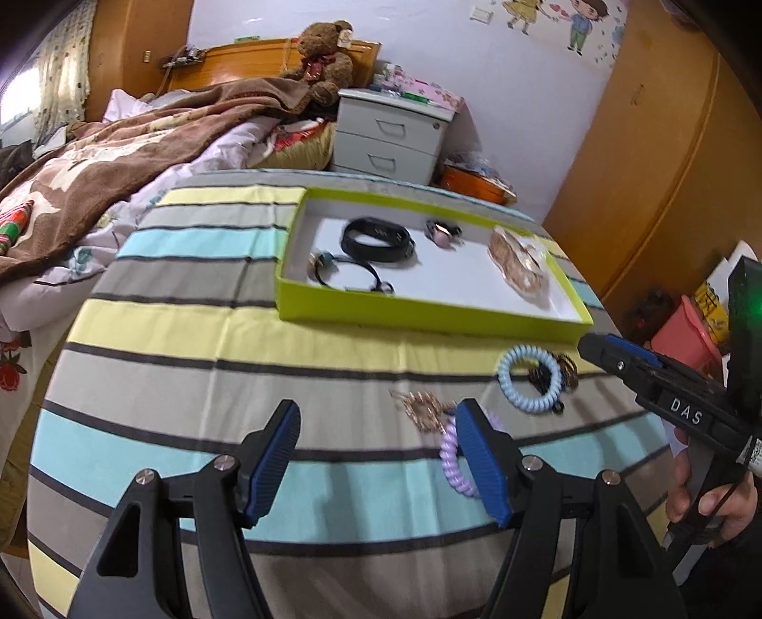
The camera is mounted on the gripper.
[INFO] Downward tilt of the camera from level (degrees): 45
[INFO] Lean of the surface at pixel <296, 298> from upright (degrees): 0
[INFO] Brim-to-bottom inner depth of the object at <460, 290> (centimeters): 3.1
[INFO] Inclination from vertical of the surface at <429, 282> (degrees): 90
